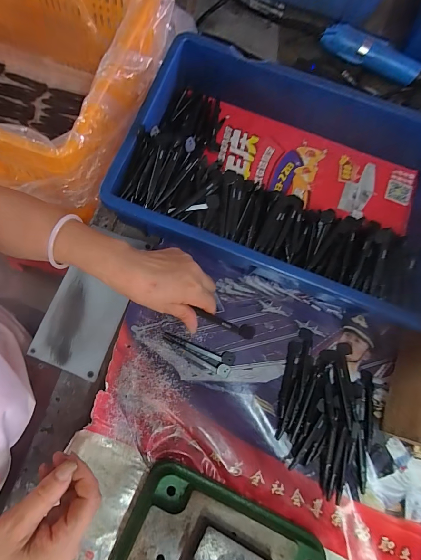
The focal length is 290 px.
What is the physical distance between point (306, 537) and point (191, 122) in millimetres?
566

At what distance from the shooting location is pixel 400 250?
1.435 ft

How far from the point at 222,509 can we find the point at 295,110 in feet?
1.816

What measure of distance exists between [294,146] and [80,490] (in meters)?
0.537

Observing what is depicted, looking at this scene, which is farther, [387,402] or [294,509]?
[387,402]

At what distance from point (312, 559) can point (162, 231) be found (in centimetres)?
43.0

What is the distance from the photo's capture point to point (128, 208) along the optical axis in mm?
348

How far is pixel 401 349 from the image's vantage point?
17.85 inches

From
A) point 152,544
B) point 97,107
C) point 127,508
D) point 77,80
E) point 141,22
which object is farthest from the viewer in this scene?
point 77,80

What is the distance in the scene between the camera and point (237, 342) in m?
0.411

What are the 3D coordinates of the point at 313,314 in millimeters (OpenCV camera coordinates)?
(134, 53, 447)

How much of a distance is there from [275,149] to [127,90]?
0.239m

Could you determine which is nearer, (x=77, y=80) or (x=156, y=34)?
(x=156, y=34)

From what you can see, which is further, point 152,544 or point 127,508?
point 127,508

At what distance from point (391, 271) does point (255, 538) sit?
0.359 meters

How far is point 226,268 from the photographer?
0.437 metres

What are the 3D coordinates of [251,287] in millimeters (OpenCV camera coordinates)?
(48, 14, 439)

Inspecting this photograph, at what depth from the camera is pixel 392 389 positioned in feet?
1.434

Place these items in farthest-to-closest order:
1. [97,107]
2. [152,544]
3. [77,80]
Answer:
[77,80] > [97,107] > [152,544]

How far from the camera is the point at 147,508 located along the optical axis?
11.80 inches

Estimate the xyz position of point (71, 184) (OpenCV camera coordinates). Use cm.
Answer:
(-19.5, -12.9, 37.8)

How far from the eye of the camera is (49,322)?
0.348 metres

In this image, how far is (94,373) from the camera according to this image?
1.142 ft
